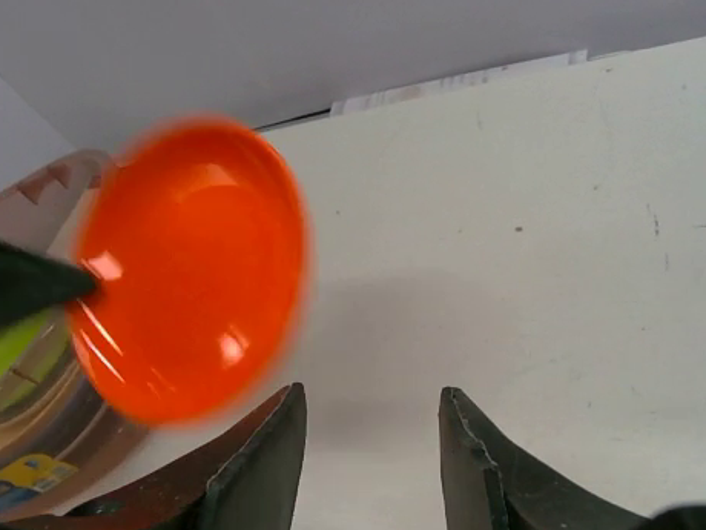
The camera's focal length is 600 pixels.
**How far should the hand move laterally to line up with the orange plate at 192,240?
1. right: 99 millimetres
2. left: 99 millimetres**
2. left: 99 millimetres

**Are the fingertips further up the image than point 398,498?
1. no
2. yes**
2. yes

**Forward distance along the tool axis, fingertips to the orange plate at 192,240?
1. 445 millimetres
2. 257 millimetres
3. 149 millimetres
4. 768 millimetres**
3. 149 millimetres

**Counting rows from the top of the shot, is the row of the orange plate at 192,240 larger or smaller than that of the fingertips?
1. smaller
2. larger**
1. smaller

